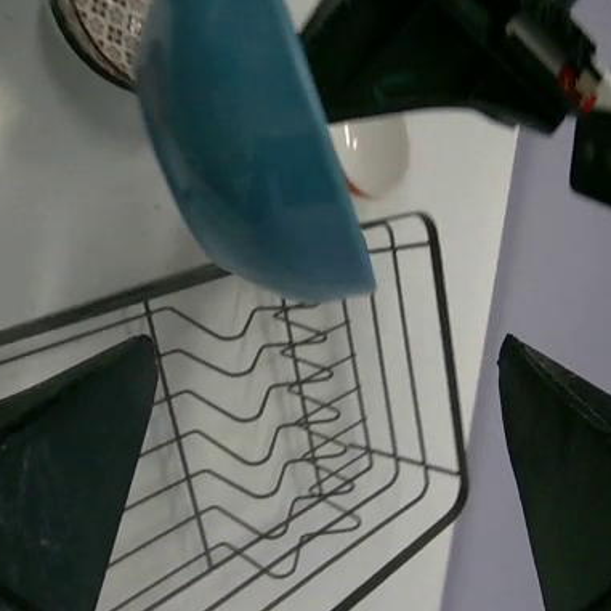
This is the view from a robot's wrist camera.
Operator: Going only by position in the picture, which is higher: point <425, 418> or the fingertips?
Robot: The fingertips are higher in the picture.
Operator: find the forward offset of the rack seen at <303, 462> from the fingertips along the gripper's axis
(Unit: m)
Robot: Estimated 0.140 m.
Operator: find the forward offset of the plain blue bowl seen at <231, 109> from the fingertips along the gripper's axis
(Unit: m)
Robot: Estimated 0.045 m.
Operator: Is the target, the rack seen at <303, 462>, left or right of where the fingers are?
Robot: Left, judging by the image.
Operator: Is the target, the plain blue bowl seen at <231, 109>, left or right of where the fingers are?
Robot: Left for the plain blue bowl seen at <231, 109>.
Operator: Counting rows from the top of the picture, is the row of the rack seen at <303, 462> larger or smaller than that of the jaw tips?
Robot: The row number is larger for the rack seen at <303, 462>.
